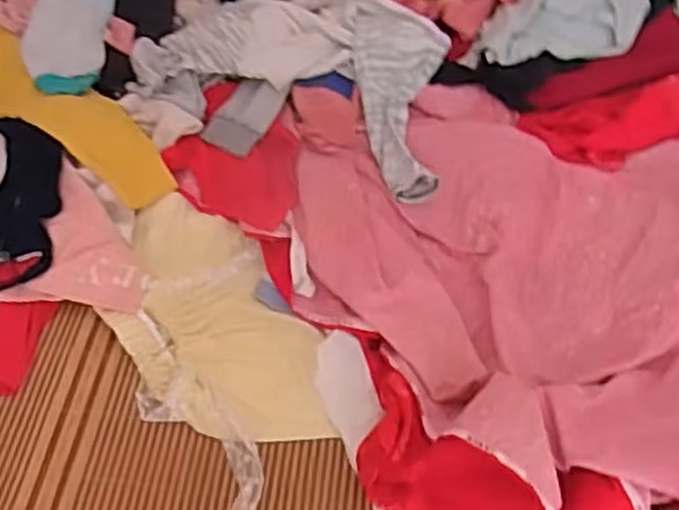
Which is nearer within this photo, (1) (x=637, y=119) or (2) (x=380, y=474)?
(2) (x=380, y=474)

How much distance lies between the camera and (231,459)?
0.869 m

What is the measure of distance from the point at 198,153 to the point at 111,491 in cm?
47.0

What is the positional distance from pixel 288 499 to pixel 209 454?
0.098m

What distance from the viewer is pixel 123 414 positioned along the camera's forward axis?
898 mm

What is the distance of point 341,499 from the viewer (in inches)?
33.80

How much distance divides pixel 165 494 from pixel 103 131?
0.503 m

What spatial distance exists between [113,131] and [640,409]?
2.449ft

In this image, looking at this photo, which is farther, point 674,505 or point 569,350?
point 569,350

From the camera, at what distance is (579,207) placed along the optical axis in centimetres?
113.1

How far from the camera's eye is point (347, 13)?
4.014 ft

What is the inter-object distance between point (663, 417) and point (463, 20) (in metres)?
0.671

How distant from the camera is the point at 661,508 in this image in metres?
0.820

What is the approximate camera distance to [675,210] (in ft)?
3.635

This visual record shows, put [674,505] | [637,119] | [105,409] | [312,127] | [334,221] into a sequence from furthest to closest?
[637,119] → [312,127] → [334,221] → [105,409] → [674,505]

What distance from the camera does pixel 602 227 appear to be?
3.626 feet

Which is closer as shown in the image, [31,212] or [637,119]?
[31,212]

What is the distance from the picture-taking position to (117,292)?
986 mm

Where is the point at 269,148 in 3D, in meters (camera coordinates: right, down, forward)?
(-0.098, -0.148, 1.107)

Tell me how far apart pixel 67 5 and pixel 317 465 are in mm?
797

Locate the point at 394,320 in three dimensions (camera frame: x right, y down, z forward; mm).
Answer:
(64, 76, 946)

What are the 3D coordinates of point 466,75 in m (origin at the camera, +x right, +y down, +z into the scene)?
(0.196, -0.278, 1.245)

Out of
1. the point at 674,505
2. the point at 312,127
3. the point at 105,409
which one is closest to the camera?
the point at 674,505
